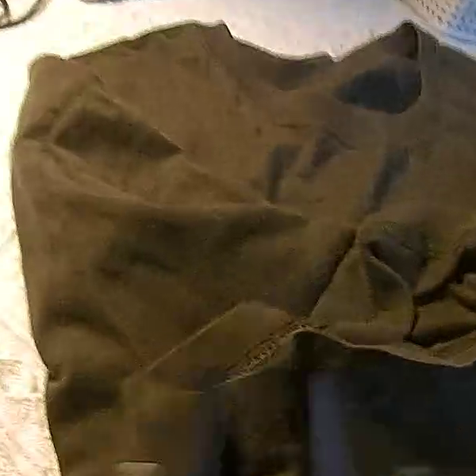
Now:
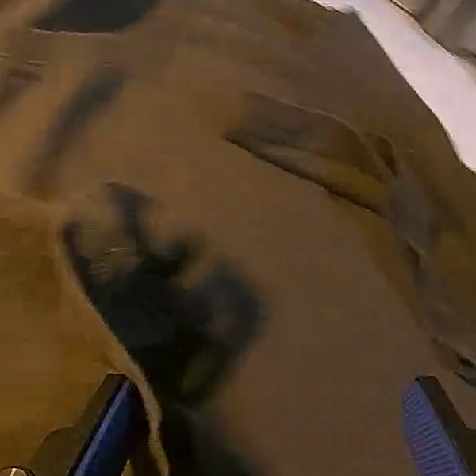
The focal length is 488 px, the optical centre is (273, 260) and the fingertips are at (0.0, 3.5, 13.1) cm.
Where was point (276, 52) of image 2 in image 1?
out of view
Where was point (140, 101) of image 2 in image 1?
[423, 175]
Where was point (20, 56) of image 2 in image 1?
[330, 123]
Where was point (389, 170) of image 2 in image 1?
out of view
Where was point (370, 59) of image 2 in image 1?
out of view
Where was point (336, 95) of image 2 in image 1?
out of view
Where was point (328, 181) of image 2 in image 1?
out of view
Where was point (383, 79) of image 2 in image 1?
out of view
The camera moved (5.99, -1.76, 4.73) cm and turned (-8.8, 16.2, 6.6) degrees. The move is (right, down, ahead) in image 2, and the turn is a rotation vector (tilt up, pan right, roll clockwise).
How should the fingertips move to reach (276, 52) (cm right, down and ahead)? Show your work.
In image 1: out of view, so can't triangulate
Depth by eye ~ 26.6 cm
Right of the camera ~ 0.2 cm
Down from the camera ~ -12.1 cm
Offset = (right, down, depth) - fingertips = (0.2, -12.1, 26.6) - (0.0, 3.5, 13.1) = (0.2, -15.6, 13.5) cm
Between the fingers? no
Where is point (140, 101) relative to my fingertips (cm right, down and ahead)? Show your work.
In image 1: (423, 175)
Lens distortion: too large to triangulate
Depth by eye ~ 20.3 cm
Right of the camera ~ -5.9 cm
Down from the camera ~ -7.1 cm
Offset = (right, down, depth) - fingertips = (-5.9, -7.1, 20.3) - (0.0, 3.5, 13.1) = (-5.9, -10.6, 7.2) cm
Between the fingers? no
